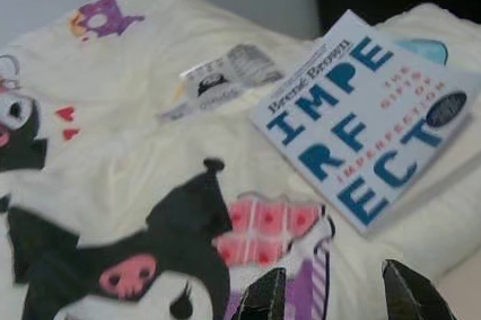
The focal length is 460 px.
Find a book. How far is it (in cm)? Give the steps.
Pixel: (368, 124)
Edge pixels: (307, 178), (425, 55)
Apparent size = √((425 − 307)² + (178 − 55)²) = 170 px
Real size ≈ 14.8 cm
Distance from the camera = focal length × real size / apparent size = 460 × 14.8 / 170 = 40.0 cm
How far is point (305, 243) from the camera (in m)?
0.329
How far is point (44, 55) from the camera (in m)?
0.648
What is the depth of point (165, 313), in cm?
29.7
